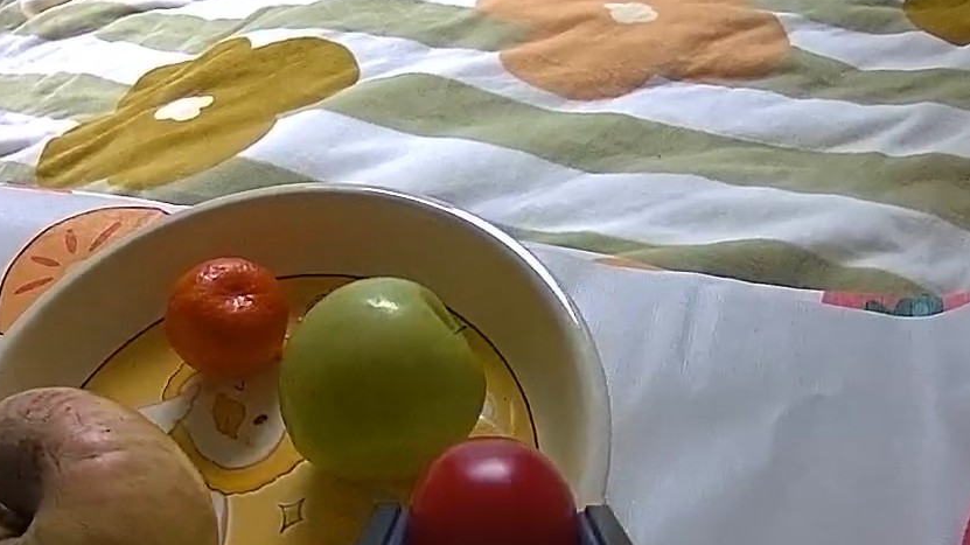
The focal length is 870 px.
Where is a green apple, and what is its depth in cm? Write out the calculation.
Location: (379, 374)
Endpoints: (293, 441), (456, 322)
Apparent size = √((456 − 293)² + (441 − 322)²) = 202 px
True size ≈ 5.3 cm
Distance from the camera = focal length × true size / apparent size = 870 × 5.3 / 202 = 22.8 cm
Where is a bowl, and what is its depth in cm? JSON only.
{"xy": [95, 326], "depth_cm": 27.8}
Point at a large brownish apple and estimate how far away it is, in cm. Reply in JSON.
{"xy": [62, 484], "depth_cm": 16.7}
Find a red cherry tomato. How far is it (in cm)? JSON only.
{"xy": [489, 510], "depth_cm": 13.4}
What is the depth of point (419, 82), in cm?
69.6
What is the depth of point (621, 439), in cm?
25.3
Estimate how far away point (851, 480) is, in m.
0.230
